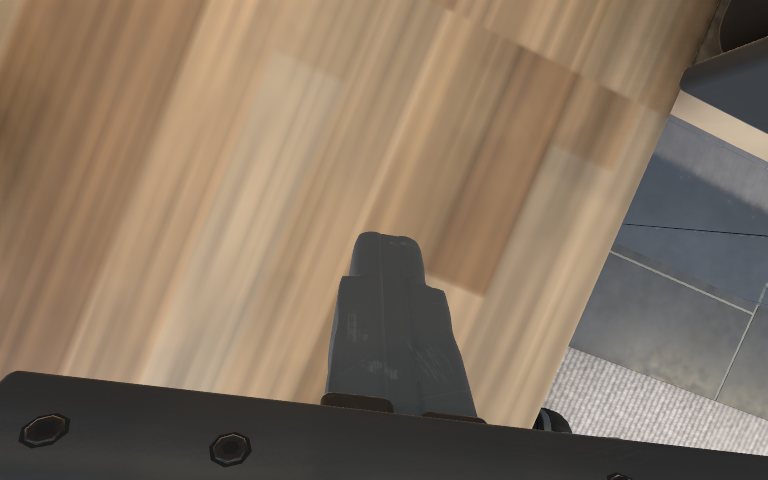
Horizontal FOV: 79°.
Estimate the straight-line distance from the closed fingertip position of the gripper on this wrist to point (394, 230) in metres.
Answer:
0.109

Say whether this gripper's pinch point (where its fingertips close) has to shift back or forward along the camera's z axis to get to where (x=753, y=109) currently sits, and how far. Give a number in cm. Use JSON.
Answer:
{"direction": "forward", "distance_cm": 7.9}

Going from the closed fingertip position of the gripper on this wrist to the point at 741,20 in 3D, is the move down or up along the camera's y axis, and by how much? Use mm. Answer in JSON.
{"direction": "up", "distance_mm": 113}

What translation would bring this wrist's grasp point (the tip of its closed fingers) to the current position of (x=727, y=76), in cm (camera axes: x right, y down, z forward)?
(15.8, -8.2, 6.2)

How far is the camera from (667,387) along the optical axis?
129.2 centimetres

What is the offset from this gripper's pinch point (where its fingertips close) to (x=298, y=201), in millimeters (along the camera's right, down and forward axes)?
(-46, -28, 101)

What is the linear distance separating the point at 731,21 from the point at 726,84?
39 mm

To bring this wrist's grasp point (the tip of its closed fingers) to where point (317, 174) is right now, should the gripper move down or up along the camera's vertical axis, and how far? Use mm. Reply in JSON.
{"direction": "up", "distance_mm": 42}

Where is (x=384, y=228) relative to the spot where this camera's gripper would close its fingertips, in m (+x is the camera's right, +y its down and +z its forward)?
(0.000, -0.013, 0.107)

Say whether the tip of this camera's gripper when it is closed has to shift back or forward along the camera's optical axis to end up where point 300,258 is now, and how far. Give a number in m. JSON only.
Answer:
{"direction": "forward", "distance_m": 0.104}

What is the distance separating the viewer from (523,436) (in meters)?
0.066

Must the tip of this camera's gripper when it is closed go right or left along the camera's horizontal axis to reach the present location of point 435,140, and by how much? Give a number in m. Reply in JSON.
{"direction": "right", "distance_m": 0.029}

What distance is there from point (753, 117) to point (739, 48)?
0.048m

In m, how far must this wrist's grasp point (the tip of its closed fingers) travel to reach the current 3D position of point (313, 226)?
0.111

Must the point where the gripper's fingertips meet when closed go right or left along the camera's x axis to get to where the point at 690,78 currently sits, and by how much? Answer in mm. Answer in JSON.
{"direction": "right", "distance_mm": 154}

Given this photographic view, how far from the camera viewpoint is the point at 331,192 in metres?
0.255

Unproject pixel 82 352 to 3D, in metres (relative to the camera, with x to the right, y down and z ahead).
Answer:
(-0.160, 0.060, 0.249)

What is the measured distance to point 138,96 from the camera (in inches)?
9.47

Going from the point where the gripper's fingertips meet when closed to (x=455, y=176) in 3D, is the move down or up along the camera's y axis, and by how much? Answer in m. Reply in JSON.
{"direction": "up", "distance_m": 0.042}
